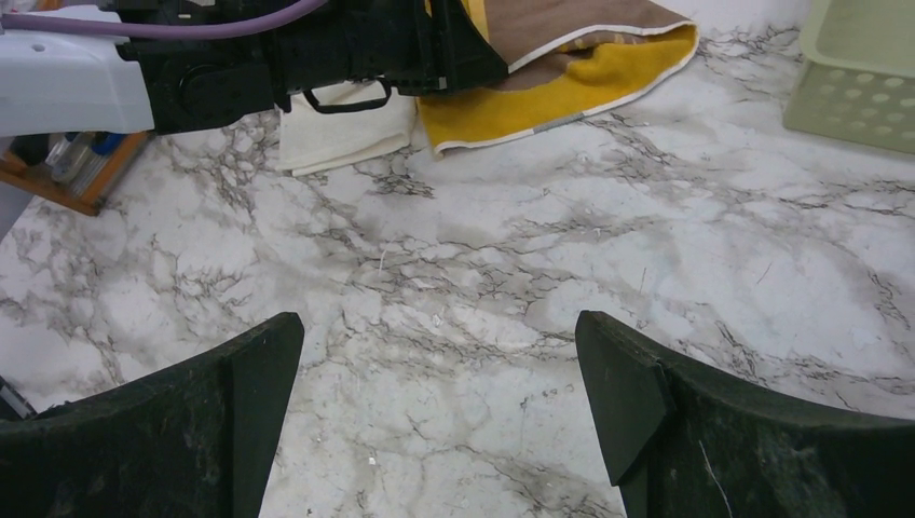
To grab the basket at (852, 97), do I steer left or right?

right

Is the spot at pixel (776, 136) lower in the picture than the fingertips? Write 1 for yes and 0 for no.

0

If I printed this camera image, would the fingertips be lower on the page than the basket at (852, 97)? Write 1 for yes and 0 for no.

1

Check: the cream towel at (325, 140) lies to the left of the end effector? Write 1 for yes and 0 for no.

1

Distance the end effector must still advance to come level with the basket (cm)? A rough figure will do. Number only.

20

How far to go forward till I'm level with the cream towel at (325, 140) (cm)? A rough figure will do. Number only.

33

